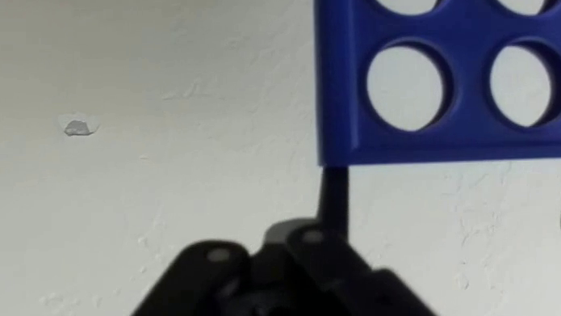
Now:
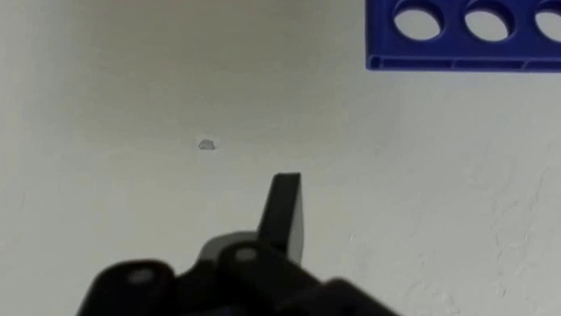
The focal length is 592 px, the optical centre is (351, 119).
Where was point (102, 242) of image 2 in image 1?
out of view
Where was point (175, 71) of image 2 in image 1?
[18, 17]
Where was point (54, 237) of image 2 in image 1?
out of view
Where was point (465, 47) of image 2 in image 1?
[487, 137]
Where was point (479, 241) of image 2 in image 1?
[441, 227]
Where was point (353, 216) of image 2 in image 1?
[286, 212]
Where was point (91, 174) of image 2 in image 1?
out of view
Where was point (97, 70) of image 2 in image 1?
out of view
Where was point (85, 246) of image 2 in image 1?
out of view
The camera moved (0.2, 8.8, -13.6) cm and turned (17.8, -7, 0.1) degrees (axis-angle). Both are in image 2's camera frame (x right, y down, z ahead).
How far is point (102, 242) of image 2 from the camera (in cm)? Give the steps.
Same point in image 1: out of view, so can't triangulate
Depth ~ 42.5 cm
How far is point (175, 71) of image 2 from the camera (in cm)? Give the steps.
Same point in image 1: (18, 17)
Lens distortion: small
Without the rotation = (18, 17) rotated by (-17.8, 7, -0.1) degrees = (109, 204)
Parallax in y = 204 - 71 = 133 px
Pixels from centre = 204 - 119 = 85 px
Depth = (focal length * move down - pixels from centre * move ahead) / parallax = (592 * 8.8 - 85 * (-13.6)) / 133 = (5209.6 - (-1156)) / 133 = 6365.6 / 133 = 47.9 cm
